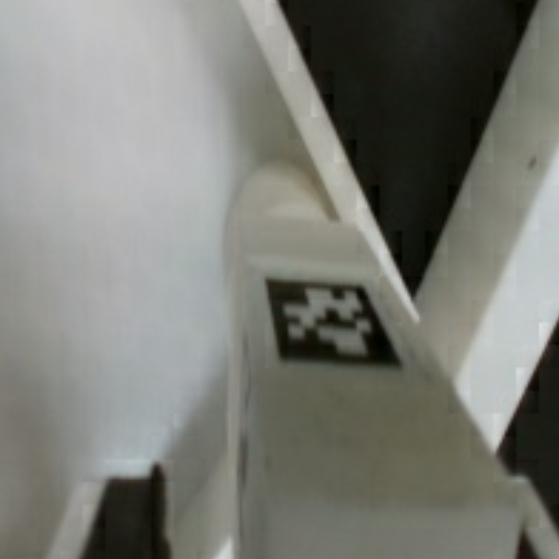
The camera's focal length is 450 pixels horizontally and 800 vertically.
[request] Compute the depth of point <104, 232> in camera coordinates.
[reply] 5.3 inches
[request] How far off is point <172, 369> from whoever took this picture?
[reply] 5.8 inches
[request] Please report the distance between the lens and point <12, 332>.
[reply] 5.4 inches
